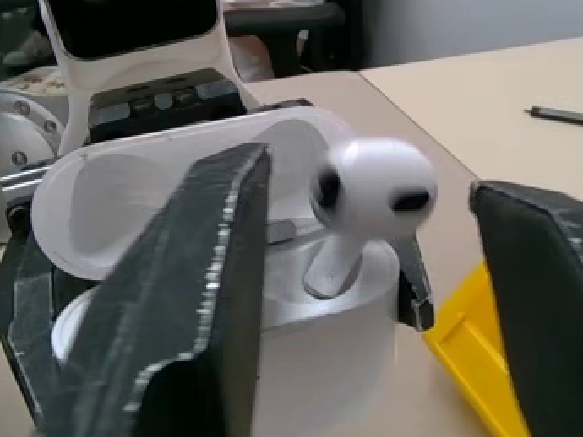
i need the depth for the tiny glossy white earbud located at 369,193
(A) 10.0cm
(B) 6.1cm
(A)
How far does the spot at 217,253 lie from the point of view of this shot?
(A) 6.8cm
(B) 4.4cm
(A)
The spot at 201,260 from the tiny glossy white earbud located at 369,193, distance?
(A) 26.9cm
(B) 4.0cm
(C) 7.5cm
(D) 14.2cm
(B)
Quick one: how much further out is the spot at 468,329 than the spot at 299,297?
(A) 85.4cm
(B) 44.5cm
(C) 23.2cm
(C)
